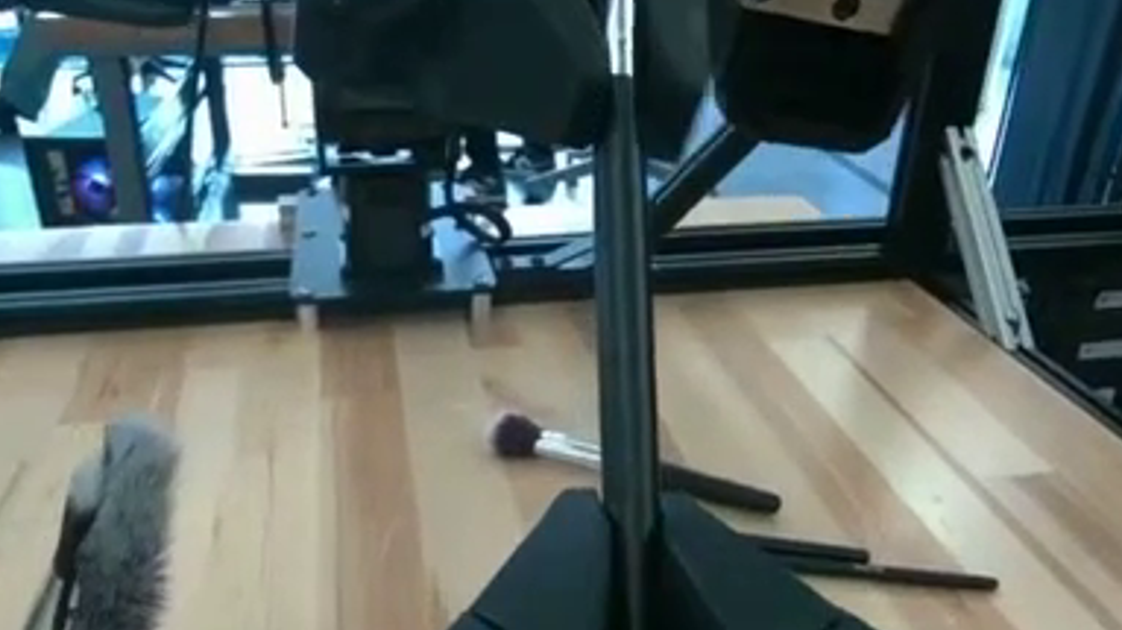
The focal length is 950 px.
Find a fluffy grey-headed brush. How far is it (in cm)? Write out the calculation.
Position in the image: (118, 558)
Edges: (60, 563), (165, 573)
Size in pixels = √((165 − 60)² + (573 − 563)²) = 105 px
True size ≈ 2.3 cm
Depth = focal length × true size / size in pixels = 950 × 2.3 / 105 = 20.8 cm
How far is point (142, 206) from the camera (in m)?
1.84
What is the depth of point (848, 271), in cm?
64.8
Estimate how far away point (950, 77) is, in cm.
59.0
